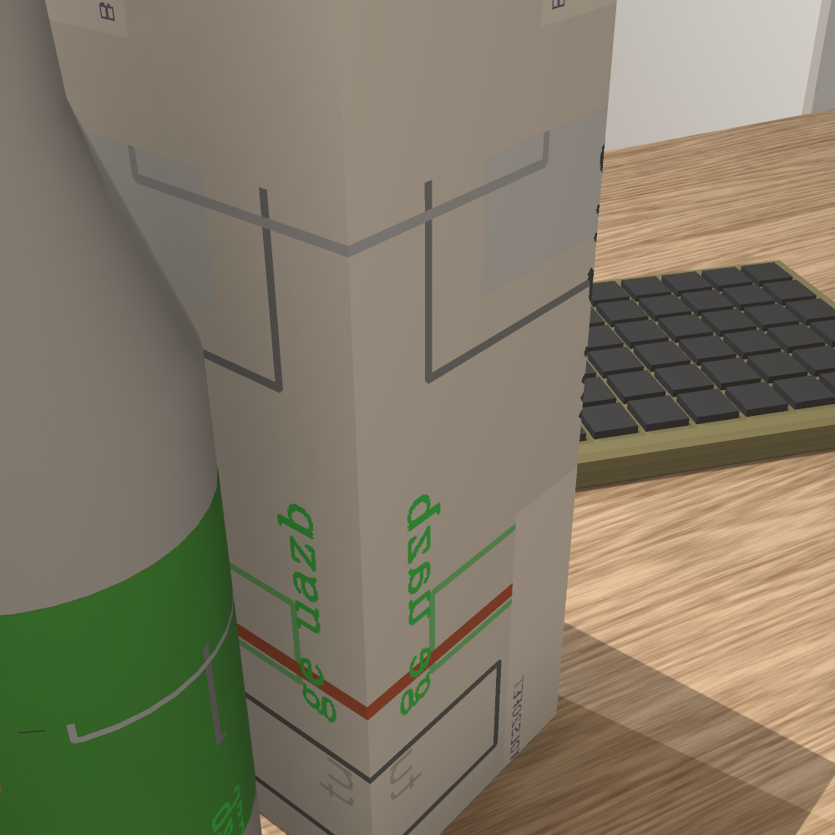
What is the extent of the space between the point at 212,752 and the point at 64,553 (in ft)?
0.189

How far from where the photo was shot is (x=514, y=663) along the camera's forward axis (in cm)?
26.0

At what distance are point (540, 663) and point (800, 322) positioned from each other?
240mm

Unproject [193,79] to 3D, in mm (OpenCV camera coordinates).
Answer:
(-34, -52, 171)

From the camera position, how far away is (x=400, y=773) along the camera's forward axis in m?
0.234

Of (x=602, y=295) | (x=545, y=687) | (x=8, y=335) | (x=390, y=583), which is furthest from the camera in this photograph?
(x=602, y=295)

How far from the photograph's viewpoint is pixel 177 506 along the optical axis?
16.6 cm

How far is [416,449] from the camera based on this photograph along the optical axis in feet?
0.643

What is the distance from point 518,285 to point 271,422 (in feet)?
0.169

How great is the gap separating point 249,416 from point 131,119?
0.054m

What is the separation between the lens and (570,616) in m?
0.324

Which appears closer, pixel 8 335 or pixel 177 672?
pixel 8 335

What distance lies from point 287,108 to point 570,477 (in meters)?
0.119

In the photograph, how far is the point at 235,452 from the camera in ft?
0.678

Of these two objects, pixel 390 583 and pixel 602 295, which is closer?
pixel 390 583

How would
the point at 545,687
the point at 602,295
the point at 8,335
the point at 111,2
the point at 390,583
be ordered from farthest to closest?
1. the point at 602,295
2. the point at 545,687
3. the point at 390,583
4. the point at 111,2
5. the point at 8,335

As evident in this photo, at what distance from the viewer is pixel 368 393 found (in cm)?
18.0

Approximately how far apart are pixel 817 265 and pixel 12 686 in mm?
462

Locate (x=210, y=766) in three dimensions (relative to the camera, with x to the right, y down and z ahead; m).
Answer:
(-0.036, 0.061, 0.194)

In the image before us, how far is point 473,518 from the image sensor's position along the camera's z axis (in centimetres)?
22.0

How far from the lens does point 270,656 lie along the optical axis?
23.0 centimetres

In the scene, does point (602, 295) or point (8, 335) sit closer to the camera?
point (8, 335)

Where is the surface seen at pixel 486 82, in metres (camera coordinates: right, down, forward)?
(0.011, -0.053, 0.176)
